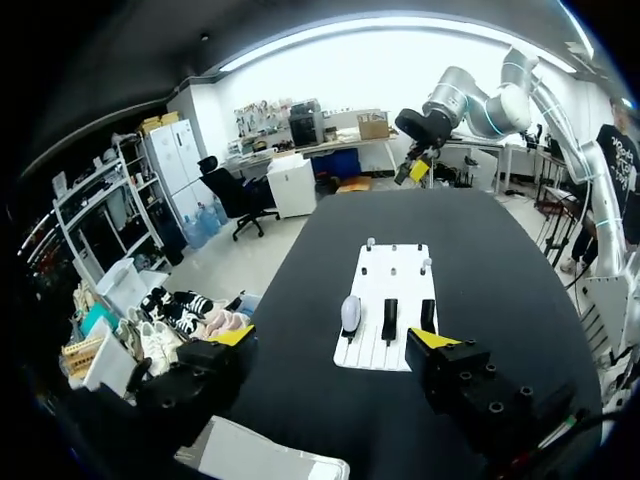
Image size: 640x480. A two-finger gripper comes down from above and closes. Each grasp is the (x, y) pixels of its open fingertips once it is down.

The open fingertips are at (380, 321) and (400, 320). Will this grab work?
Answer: Yes

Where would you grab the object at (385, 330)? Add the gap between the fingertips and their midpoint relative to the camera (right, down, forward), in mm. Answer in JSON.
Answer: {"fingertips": [[377, 326], [402, 326]], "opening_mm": 41, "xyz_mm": [87, 117, 309]}

